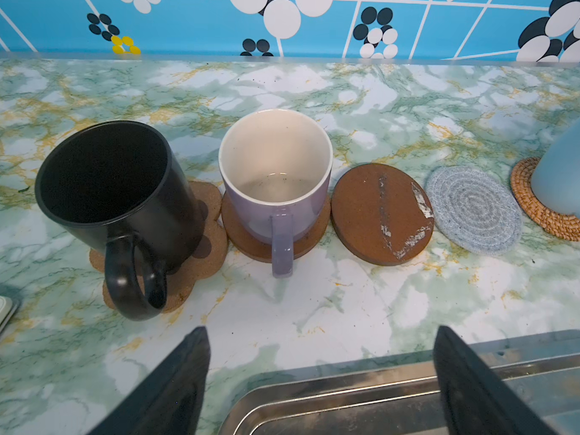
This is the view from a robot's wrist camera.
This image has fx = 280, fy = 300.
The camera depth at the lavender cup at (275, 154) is 10.8 inches.
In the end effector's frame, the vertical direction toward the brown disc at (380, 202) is down.
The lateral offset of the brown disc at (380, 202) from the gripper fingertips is 2.6 inches right.
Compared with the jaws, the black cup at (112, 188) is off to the left.
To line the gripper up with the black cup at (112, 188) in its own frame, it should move 6.8 inches left and 1.0 inches down.
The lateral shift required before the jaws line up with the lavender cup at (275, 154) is 1.6 inches left.
